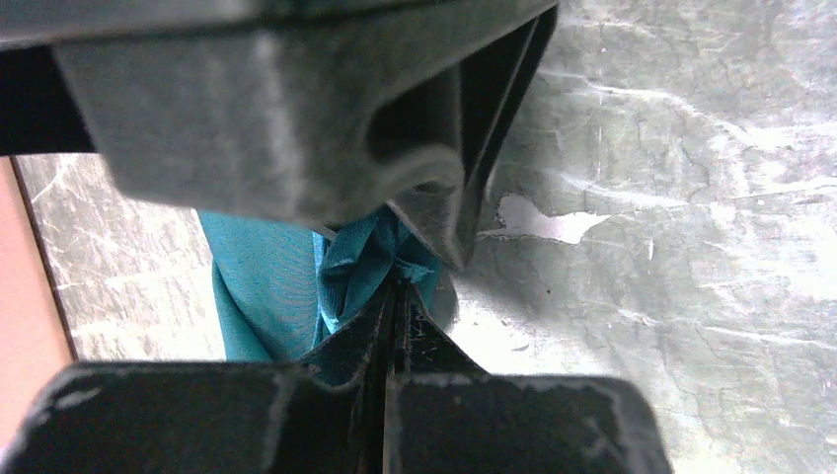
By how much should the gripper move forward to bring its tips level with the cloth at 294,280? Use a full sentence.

The fingertips would draw level with the cloth at 294,280 after a forward move of 0.027 meters.

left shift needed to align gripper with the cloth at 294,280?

yep

